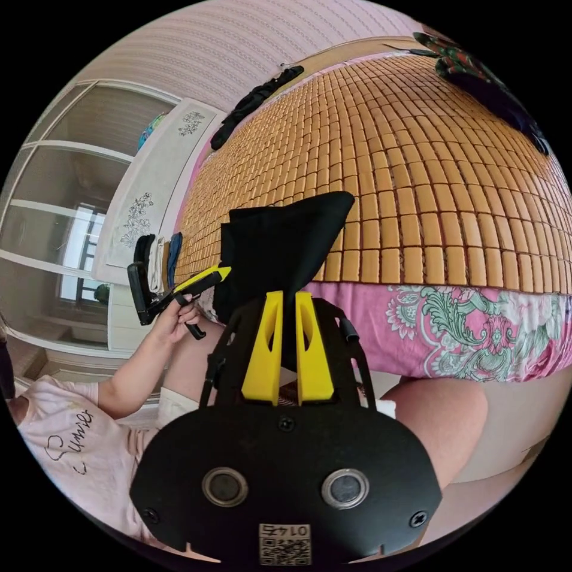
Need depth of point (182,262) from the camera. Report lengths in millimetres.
723 millimetres

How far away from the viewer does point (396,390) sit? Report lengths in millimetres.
162 millimetres

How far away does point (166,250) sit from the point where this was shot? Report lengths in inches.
30.1 inches

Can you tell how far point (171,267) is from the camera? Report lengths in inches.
30.7 inches

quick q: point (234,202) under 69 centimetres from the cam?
yes

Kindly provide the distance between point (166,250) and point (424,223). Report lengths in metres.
1.021 metres

